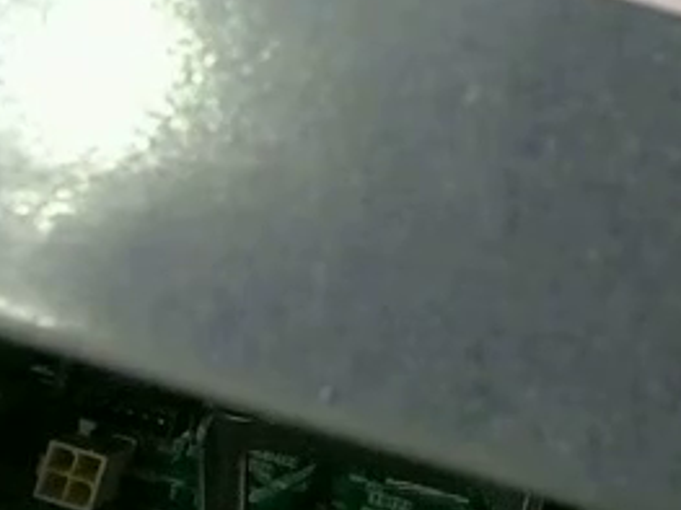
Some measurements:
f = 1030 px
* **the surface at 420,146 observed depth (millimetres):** 40
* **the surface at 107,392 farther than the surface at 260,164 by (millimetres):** 148
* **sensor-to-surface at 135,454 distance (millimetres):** 189
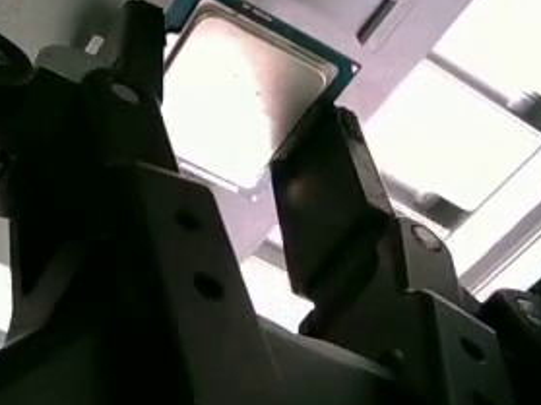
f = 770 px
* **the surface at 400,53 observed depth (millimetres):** 195
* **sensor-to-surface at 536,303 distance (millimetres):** 122
